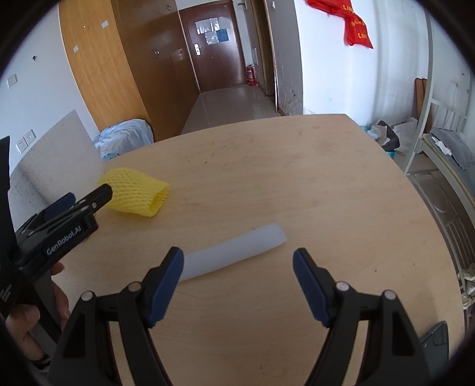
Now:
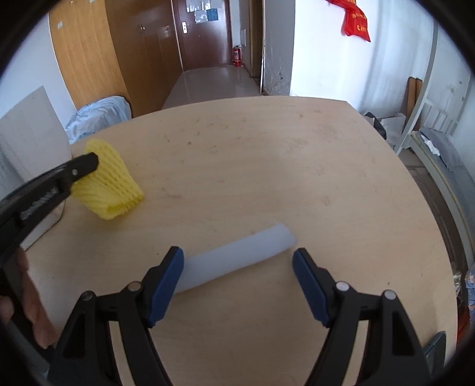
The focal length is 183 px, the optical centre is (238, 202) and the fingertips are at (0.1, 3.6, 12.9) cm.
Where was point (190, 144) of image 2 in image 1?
[207, 163]
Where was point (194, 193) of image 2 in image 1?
[209, 201]
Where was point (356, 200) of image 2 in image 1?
[349, 203]
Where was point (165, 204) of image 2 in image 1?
[186, 210]
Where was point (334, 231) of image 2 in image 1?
[326, 230]
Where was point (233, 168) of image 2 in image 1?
[241, 181]
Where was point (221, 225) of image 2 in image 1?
[229, 225]
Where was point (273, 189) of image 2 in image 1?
[273, 197]
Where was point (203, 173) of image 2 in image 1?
[217, 186]
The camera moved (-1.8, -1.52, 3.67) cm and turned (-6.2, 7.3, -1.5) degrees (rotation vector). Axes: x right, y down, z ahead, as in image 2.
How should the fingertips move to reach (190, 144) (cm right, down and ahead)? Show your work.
In image 1: (207, 163)
Lens distortion: small
With the camera's turn undone = (207, 163) rotated by (6.2, -7.3, 1.5) degrees = (182, 139)
Parallax in x = 182 - 190 = -8 px, too small to triangulate
Estimated depth ~ 19.6 cm
Right of the camera ~ -5.4 cm
Down from the camera ~ -6.6 cm
Offset = (right, down, depth) - fingertips = (-5.4, -6.6, 19.6) - (0.1, 3.6, 12.9) = (-5.5, -10.2, 6.7) cm
Would closing now pinch that exact spot? no
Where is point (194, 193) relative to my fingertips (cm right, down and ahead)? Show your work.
In image 1: (209, 201)
Lens distortion: small
With the camera's turn undone = (209, 201) rotated by (6.2, -7.3, 1.5) degrees = (184, 180)
Parallax in y = 180 - 193 = -13 px
Pixels from centre = 180 - 202 = -22 px
Depth = (focal length * move down - pixels from centre * move ahead) / parallax = (183 * (-1.52) - (-22) * 3.67) / (-13) = (-278.16 - (-80.74)) / (-13) = -197.42 / (-13) = 15.2 cm
Right of the camera ~ -3.8 cm
Down from the camera ~ -0.8 cm
Offset = (right, down, depth) - fingertips = (-3.8, -0.8, 15.2) - (0.1, 3.6, 12.9) = (-3.9, -4.4, 2.3) cm
Would closing now pinch that exact spot? no
